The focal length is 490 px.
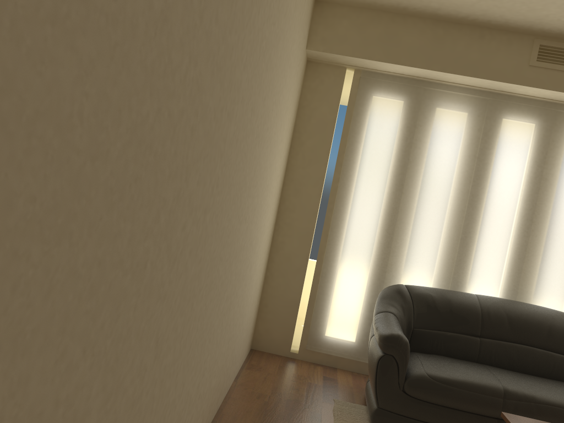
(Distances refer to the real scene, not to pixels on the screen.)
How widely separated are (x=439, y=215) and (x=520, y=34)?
155 cm

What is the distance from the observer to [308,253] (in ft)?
14.1

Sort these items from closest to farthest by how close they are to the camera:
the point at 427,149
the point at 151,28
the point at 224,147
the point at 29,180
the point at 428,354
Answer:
the point at 29,180, the point at 151,28, the point at 224,147, the point at 428,354, the point at 427,149

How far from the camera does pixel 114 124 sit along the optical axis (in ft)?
3.05

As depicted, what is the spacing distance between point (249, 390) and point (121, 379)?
7.81 feet

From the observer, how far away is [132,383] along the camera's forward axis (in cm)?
133

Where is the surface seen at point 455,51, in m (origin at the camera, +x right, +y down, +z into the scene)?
(1.38, -1.27, 3.87)

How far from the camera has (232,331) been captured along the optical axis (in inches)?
119

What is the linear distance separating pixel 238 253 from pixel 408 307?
1.79 meters

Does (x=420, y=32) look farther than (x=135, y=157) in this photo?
Yes

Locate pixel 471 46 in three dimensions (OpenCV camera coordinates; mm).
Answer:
(1498, -1302, 3855)

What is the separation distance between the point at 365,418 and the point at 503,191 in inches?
85.8

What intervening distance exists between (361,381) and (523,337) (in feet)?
4.30

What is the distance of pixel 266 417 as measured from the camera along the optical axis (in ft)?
10.1

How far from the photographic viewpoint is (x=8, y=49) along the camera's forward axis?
608 mm

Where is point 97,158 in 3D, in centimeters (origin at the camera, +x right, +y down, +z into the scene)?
(-34, -10, 89)

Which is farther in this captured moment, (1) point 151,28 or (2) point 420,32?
(2) point 420,32

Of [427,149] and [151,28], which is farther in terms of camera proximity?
[427,149]

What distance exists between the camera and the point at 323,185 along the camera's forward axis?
4280 millimetres

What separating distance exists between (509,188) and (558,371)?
1.48 m

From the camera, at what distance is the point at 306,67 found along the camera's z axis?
4.28m

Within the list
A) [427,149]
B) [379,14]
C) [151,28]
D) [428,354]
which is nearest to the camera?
[151,28]

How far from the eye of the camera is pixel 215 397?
2866mm
